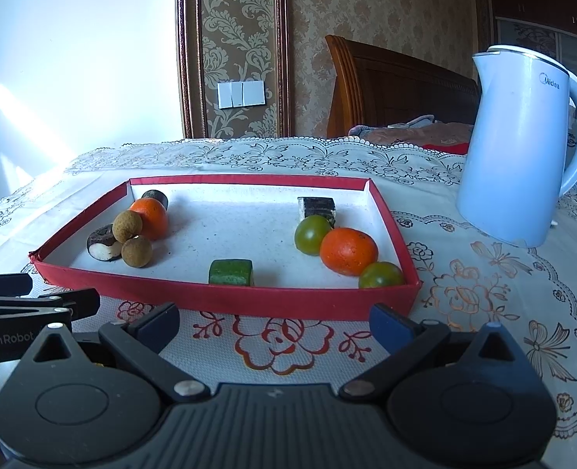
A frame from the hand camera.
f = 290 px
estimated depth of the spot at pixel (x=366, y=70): 1.108 m
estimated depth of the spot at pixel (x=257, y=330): 0.186 m
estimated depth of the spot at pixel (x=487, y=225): 0.292 m
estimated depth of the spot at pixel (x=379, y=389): 0.056 m
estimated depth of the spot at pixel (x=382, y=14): 1.139 m
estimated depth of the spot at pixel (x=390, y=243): 0.241 m
